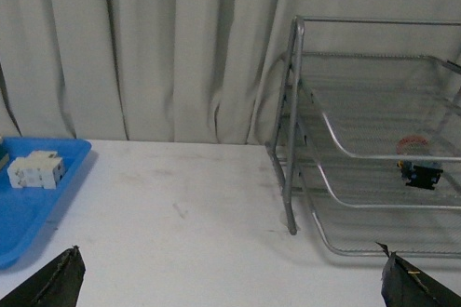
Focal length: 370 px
Q1. How far ahead along the tool axis is the rack at (295,131) from the TCP?
[A] 15.6 in [B] 8.0 in [C] 30.2 in
A1. [A] 15.6 in

Q2. The rack at (295,131) on the left side of the tool?
[A] Yes [B] No
A2. [B] No

